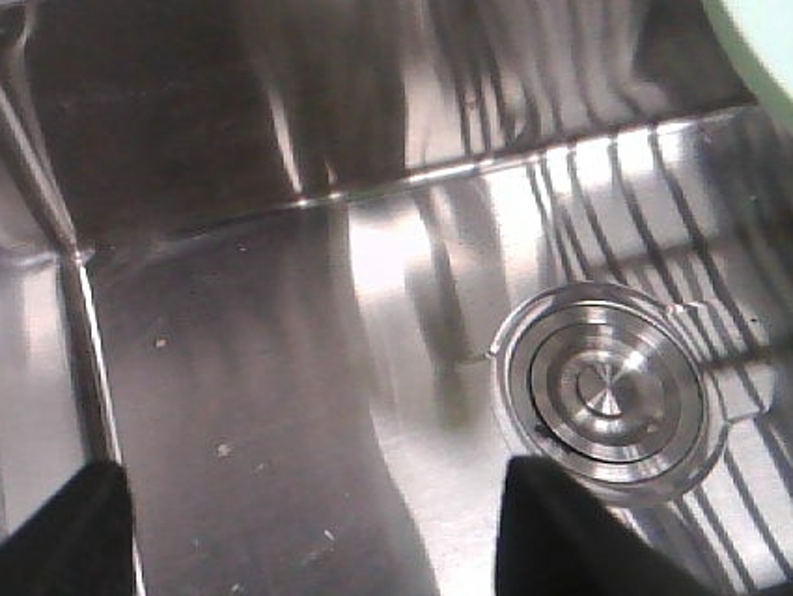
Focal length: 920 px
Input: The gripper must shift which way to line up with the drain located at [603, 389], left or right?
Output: right
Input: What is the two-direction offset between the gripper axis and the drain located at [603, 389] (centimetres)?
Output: right 16.8 centimetres, down 17.2 centimetres
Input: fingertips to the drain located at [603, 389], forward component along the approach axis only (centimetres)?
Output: approx. 36.3 centimetres
